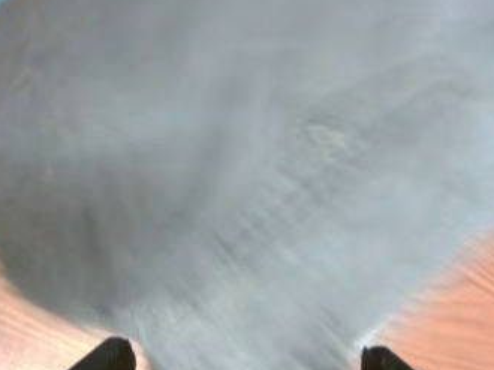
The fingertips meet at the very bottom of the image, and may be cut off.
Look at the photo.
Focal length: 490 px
**Question:** What distance along the pointing axis separates the jaws from the grey cloth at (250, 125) (meters)? No need to be exact.
**Answer:** approximately 0.22m

**Question:** Determine whether the gripper is lined up with the grey cloth to a tolerance of 0.036m. (Y/N)
**Answer:** Y

